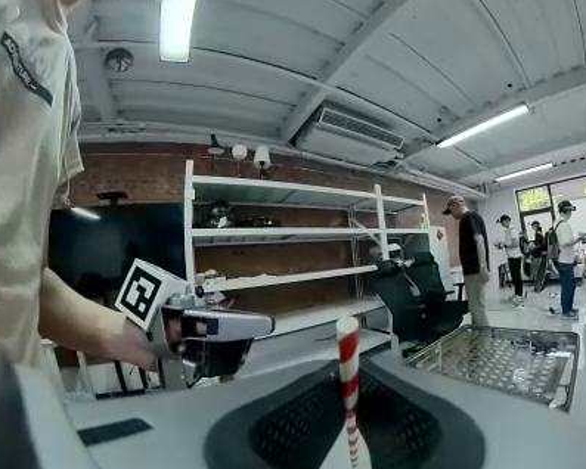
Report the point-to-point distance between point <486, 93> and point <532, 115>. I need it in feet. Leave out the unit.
3.4
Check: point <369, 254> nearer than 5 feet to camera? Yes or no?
no
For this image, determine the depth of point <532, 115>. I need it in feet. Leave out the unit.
5.8
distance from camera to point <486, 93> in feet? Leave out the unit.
5.7
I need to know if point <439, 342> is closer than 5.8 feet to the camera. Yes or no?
yes
